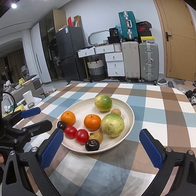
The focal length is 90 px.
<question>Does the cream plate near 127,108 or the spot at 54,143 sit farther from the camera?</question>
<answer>the cream plate near 127,108</answer>
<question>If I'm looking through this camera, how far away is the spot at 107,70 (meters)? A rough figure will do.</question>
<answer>1.95 meters</answer>
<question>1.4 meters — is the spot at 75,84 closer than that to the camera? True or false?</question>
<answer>true</answer>
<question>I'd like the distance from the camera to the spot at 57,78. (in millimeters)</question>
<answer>2866 millimeters</answer>
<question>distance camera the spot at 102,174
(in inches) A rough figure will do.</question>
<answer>5 inches</answer>
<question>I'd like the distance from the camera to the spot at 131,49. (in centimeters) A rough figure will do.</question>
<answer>147 centimeters</answer>
